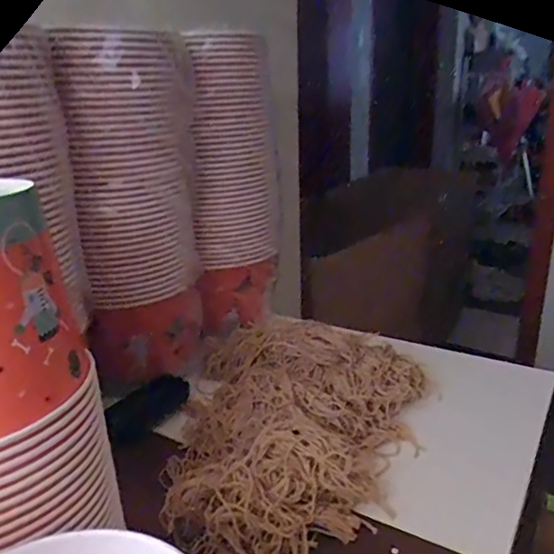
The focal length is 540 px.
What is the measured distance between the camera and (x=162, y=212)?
0.597 meters

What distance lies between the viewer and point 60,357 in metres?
0.340

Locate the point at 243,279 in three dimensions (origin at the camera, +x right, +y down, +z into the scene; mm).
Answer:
(-48, 3, 765)

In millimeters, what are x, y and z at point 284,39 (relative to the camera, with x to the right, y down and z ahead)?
(10, -303, 686)

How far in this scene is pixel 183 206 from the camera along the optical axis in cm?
63.3

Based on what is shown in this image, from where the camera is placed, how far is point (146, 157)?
1.879 ft

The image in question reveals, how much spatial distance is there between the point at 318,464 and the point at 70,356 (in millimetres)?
248

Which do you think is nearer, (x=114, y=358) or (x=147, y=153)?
(x=147, y=153)

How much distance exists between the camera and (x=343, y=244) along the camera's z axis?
2.520ft

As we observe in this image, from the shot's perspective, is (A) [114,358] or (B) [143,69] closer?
(B) [143,69]

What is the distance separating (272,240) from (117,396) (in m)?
0.306

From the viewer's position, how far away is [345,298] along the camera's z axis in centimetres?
86.7

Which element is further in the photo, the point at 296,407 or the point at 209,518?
the point at 296,407

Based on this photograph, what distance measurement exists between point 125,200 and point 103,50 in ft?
0.494

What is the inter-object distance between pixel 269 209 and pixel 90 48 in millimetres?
335

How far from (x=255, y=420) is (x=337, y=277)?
35.1cm

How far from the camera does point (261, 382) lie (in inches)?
22.46

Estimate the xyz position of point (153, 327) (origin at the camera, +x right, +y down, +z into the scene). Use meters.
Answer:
(-0.151, 0.062, 0.659)

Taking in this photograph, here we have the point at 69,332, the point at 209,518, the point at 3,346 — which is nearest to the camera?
the point at 3,346

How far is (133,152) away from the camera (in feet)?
1.847

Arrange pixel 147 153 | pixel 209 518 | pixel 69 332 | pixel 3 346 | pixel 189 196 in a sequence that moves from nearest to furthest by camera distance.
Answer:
pixel 3 346, pixel 69 332, pixel 209 518, pixel 147 153, pixel 189 196

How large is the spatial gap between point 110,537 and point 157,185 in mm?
377

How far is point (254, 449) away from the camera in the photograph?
0.494 m
